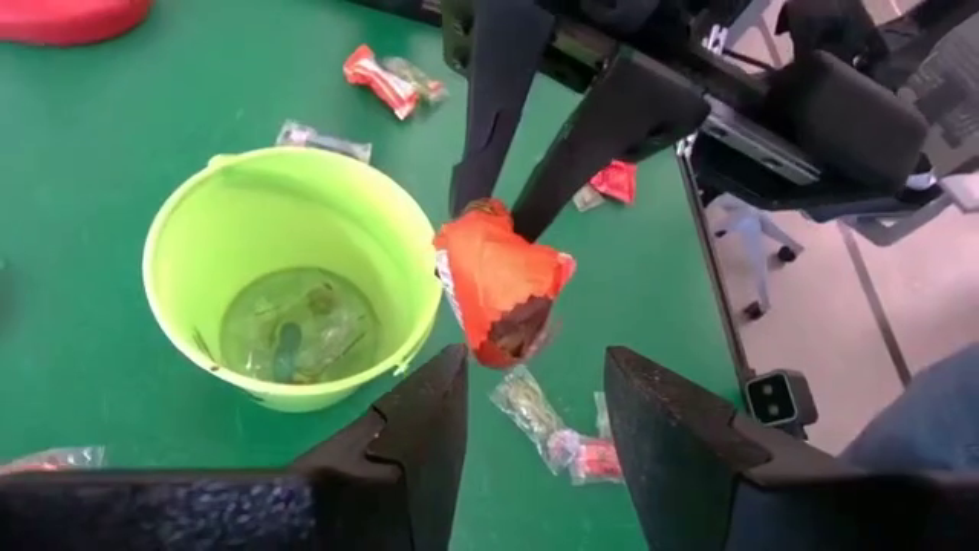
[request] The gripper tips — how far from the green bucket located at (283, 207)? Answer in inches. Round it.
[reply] roughly 10in
